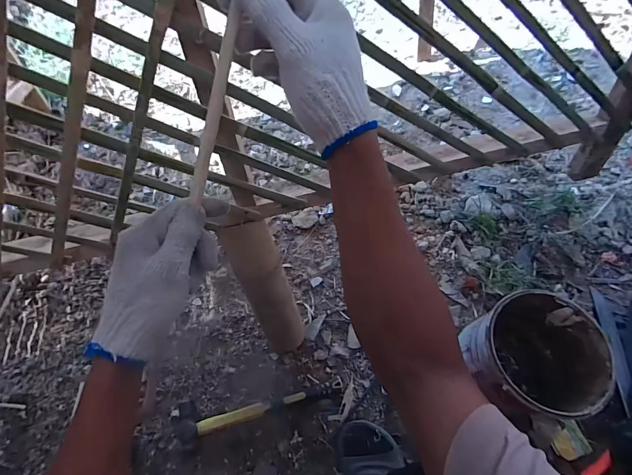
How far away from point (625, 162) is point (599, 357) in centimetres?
62.6

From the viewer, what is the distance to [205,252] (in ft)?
1.10

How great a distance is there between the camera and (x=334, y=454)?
64.2 centimetres

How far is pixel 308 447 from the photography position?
2.140 ft

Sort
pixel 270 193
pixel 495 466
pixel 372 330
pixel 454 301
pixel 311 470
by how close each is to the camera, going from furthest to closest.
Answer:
pixel 454 301 > pixel 311 470 > pixel 270 193 > pixel 372 330 > pixel 495 466

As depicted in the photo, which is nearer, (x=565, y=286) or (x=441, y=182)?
(x=565, y=286)

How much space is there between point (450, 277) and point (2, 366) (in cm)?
98.3

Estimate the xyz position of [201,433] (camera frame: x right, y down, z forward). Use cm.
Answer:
(-21.3, 36.4, 64.4)

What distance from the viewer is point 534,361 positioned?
66.9 centimetres

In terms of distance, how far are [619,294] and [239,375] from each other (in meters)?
0.83

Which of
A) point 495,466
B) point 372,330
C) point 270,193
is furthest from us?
point 270,193

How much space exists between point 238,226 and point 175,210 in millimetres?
201

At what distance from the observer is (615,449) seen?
1.914ft

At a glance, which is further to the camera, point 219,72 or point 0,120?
point 0,120

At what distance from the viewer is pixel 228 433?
667 mm

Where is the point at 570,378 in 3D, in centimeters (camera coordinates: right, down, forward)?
(45.7, 25.3, 62.2)

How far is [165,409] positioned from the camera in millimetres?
685

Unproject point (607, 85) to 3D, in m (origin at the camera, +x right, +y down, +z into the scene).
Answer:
(0.437, -0.228, 0.521)

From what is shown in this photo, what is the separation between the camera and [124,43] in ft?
1.08

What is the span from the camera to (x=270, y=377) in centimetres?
70.5

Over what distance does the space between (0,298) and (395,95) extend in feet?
3.73

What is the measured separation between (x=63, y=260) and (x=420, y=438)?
494 mm

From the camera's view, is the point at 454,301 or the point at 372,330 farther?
the point at 454,301
